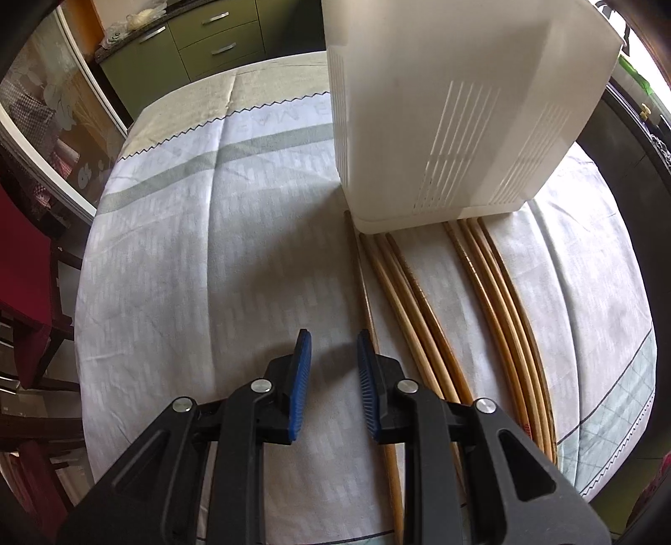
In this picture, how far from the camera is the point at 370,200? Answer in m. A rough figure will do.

0.12

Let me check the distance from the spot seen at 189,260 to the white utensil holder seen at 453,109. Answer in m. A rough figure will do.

0.17

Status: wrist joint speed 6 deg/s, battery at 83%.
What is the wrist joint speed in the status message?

The wrist joint speed is 6 deg/s.

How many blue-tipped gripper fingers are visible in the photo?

Two

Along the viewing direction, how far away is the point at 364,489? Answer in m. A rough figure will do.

0.10

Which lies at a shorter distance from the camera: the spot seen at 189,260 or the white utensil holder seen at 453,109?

white utensil holder

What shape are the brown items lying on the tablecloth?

They are long, thin and straight, like sticks.

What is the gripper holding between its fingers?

Nothing

